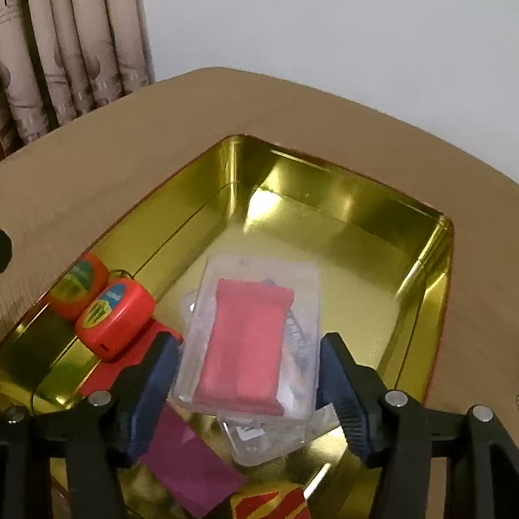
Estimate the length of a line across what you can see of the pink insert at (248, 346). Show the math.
Actual span: about 2.5 cm
Opposite edges: (208, 343), (281, 350)
Span in pixels = sqrt((281 - 208)^2 + (350 - 343)^2) = 73 px
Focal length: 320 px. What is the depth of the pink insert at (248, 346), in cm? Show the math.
Distance from the camera = focal length * actual span / span in pixels = 320 * 2.5 / 73 = 11.0 cm
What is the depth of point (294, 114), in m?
0.376
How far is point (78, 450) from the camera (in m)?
0.053
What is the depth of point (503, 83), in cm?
25.8
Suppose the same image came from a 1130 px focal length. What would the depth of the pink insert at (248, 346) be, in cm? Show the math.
Distance from the camera = focal length * actual span / span in pixels = 1130 * 2.5 / 73 = 38.7 cm
